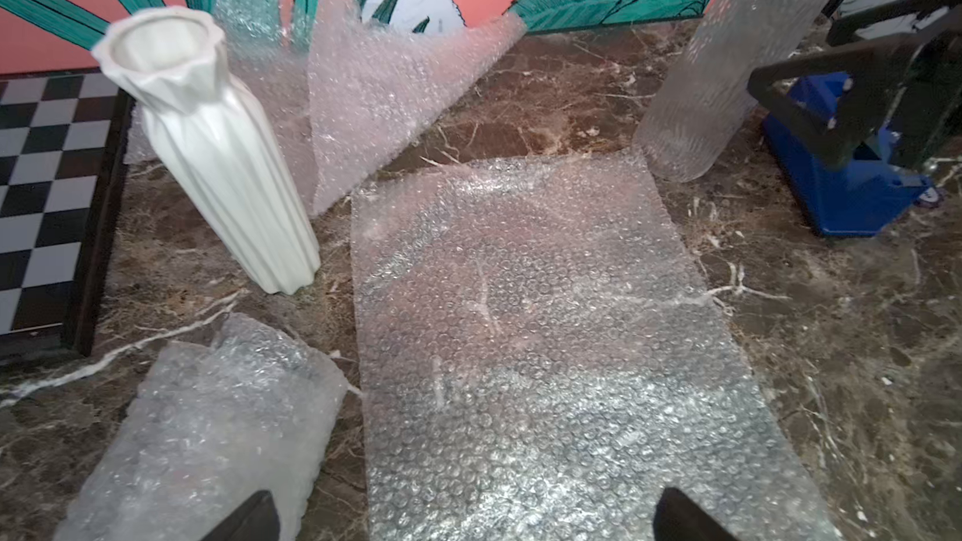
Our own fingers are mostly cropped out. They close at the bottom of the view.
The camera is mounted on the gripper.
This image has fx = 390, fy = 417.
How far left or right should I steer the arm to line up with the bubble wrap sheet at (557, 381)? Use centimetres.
Right 7.3 centimetres.
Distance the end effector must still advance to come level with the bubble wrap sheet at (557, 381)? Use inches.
7.0 inches.
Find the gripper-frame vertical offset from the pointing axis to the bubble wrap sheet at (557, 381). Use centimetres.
Down 11.0 centimetres.
